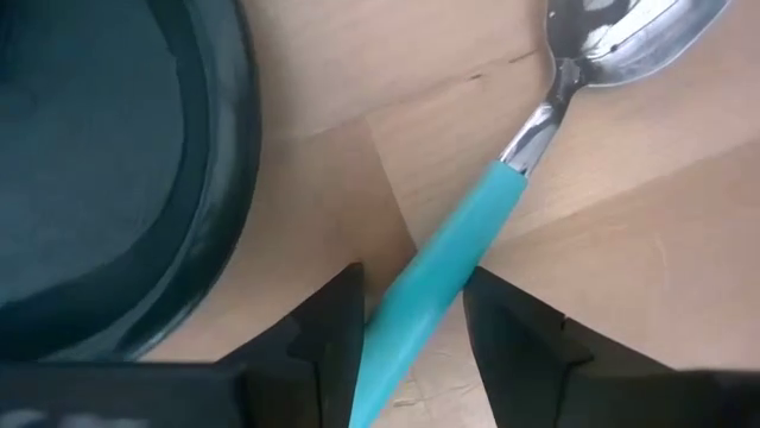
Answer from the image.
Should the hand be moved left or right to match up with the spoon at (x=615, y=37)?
right

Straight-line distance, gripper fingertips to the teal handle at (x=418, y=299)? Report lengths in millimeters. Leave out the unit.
13

